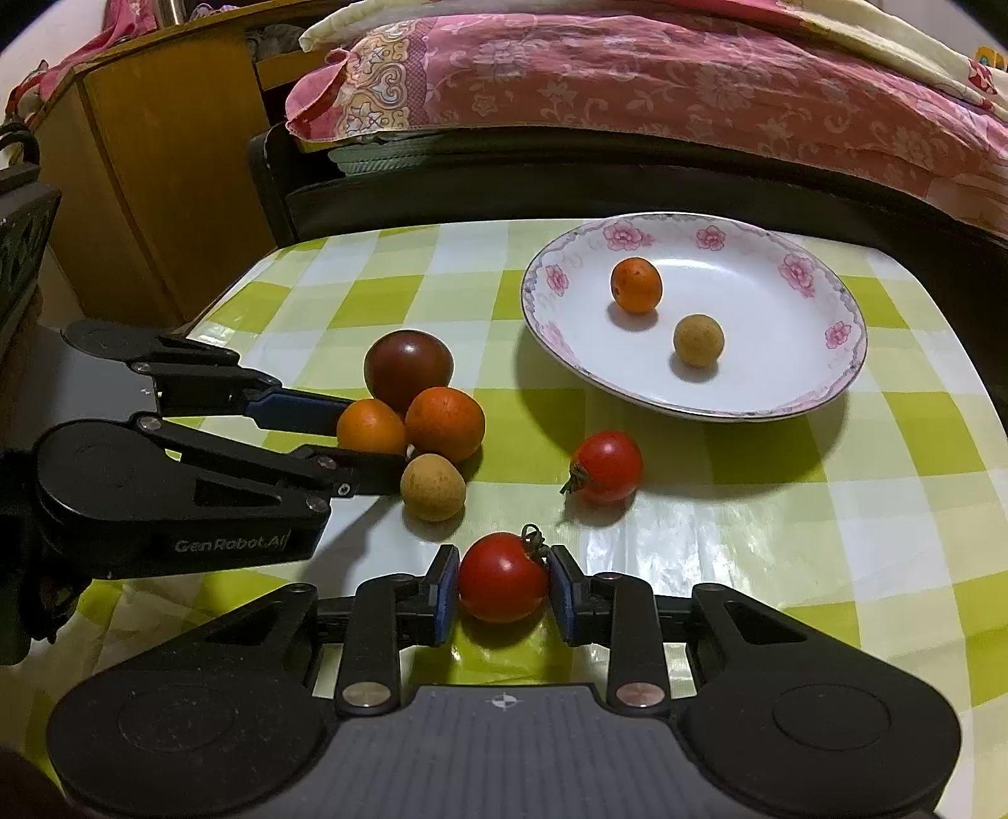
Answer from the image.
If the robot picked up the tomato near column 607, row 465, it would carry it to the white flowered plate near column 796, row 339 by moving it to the right in the frame.
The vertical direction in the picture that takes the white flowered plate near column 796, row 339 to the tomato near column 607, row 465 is down.
